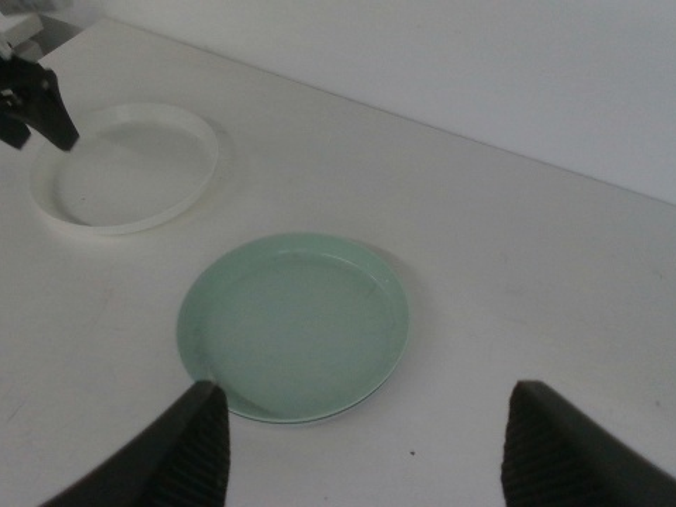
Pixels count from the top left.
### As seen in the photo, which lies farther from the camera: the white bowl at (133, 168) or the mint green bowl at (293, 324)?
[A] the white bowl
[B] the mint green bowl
[A] the white bowl

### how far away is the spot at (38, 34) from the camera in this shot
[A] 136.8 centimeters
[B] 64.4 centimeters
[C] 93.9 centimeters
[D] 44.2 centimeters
[C] 93.9 centimeters

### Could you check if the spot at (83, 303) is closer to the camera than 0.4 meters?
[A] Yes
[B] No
[B] No

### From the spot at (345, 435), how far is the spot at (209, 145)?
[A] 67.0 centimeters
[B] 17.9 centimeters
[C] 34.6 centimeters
[C] 34.6 centimeters

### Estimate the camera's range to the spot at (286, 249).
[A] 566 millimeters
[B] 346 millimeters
[A] 566 millimeters

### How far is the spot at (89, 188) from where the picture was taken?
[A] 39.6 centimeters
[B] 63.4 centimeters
[B] 63.4 centimeters

